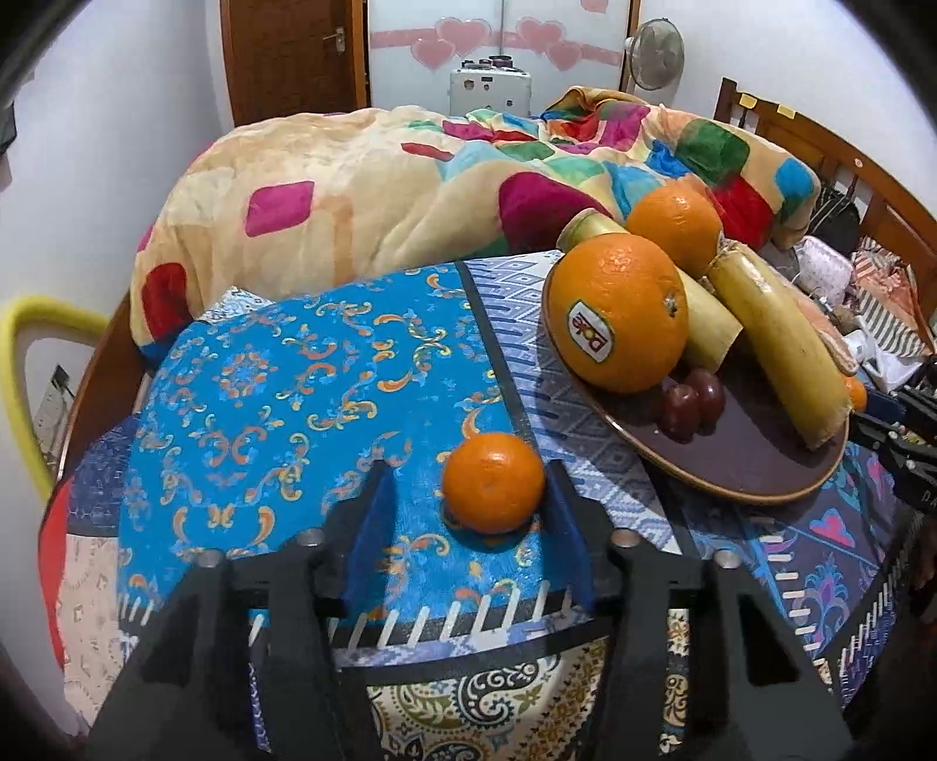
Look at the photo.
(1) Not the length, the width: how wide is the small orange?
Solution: I'd put it at 1.3 inches.
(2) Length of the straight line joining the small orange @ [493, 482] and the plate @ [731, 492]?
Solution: roughly 3.4 inches
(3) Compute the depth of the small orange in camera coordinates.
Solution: I'd estimate 4.1 inches.
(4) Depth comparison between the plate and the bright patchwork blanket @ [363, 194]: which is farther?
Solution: The bright patchwork blanket.
